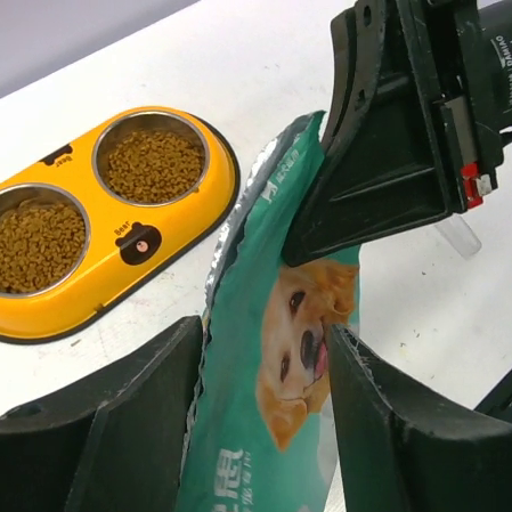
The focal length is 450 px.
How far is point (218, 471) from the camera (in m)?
0.18
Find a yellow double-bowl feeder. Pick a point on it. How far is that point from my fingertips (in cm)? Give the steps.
Where the fingertips would meet: at (263, 330), depth ≈ 14.9 cm
Yellow double-bowl feeder: at (50, 248), depth ≈ 49.5 cm
Ahead = object depth - fingertip depth = 49.5 - 14.9 = 34.6 cm
Right of the fingertips ≈ -24.8 cm
Down from the fingertips ≈ -5.1 cm
Total distance = sqrt(ahead^2 + right^2 + down^2) = sqrt(34.6^2 + (-24.8)^2 + (-5.1)^2) = 42.9 cm
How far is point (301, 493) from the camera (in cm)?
24.3
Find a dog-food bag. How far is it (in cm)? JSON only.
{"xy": [261, 445], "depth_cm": 21.5}
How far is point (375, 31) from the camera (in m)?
0.18
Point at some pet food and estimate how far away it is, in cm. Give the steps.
Pixel: (155, 165)
Edge pixels: (108, 165), (201, 170)
Size in pixels = sqrt((201 - 108)^2 + (170 - 165)^2) = 93 px
Real size ≈ 11.8 cm
Distance = focal length * real size / size in pixels = 450 * 11.8 / 93 = 57.1 cm
